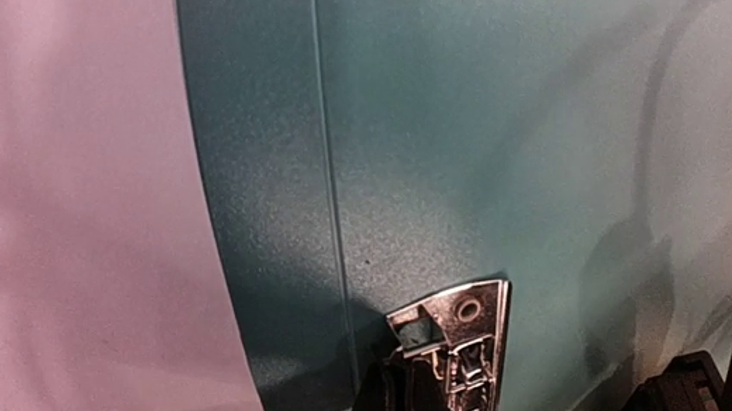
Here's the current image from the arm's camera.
how far sideways is the sheet @ [90, 349] from the tool tip
Give it in centimeters.
Answer: left 4.8
How far off is the sheet @ [90, 349] from whoever took this picture, in centimeters? Number only.
Answer: 6.3
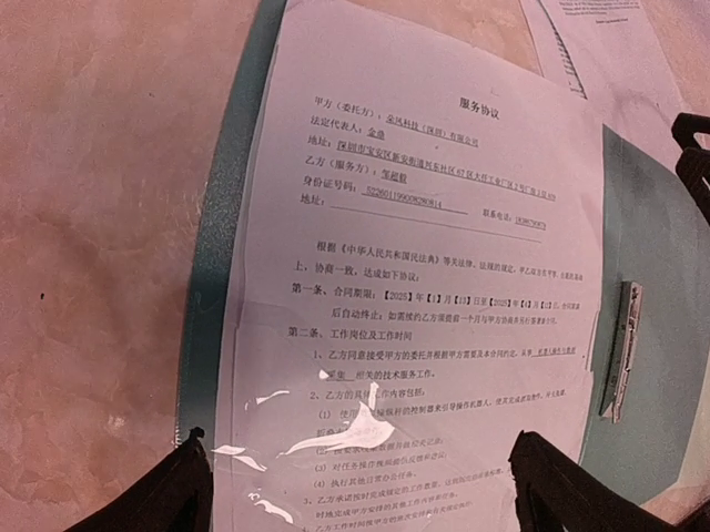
how far sideways is the sheet @ [415, 290] from the tool tip
Give it in centimeters.
Answer: right 2.6
How far off is the sheet @ [415, 290] from whoever took this picture, in centimeters? Number only.
Answer: 17.4
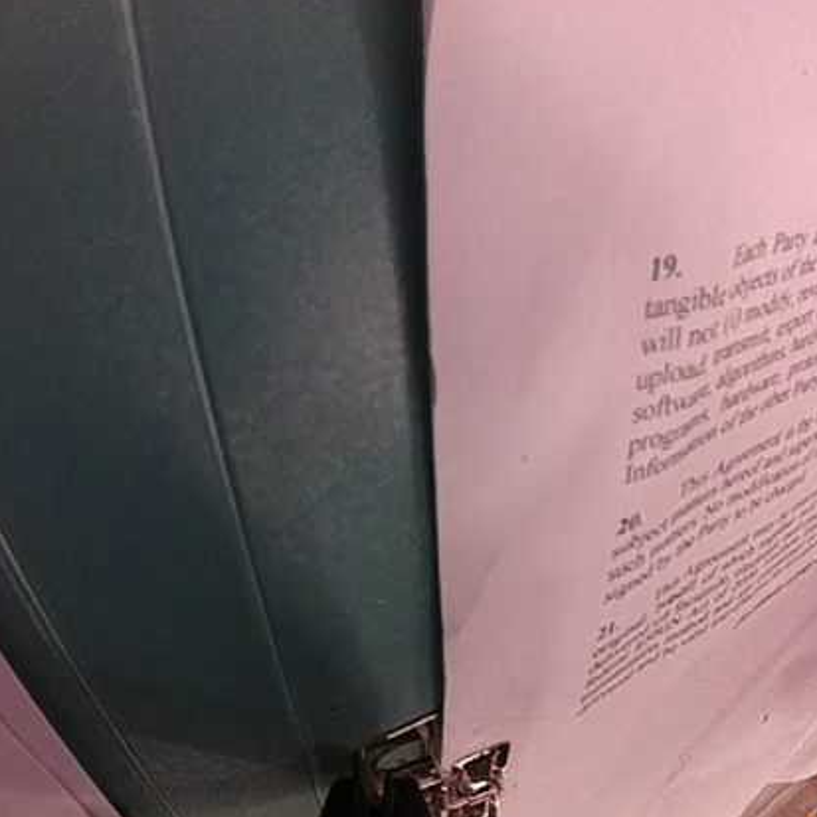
how far sideways is the sheet @ [711, 212] from the tool tip
Give it in centimeters.
Answer: right 3.7
How far off is the sheet @ [711, 212] from whoever took this picture, in centimeters? Number only.
Answer: 6.7
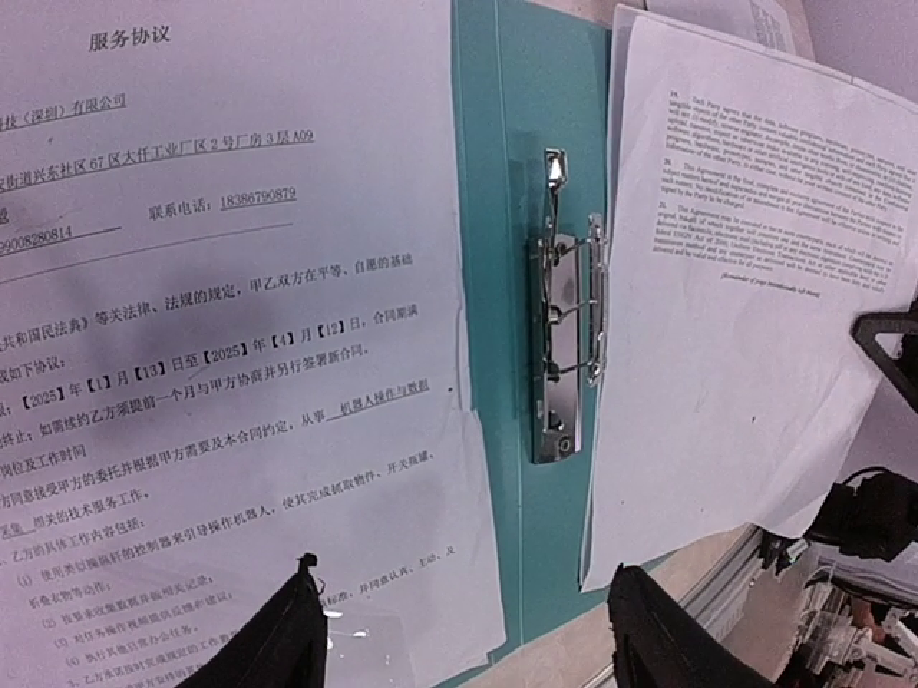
how far sideways is the metal clip @ [568, 369] from the tool tip
Give it in centimeters.
Answer: right 4.4
How far off is the sheet @ [234, 371] from whoever took this picture, in centimeters? Number only.
Answer: 13.8
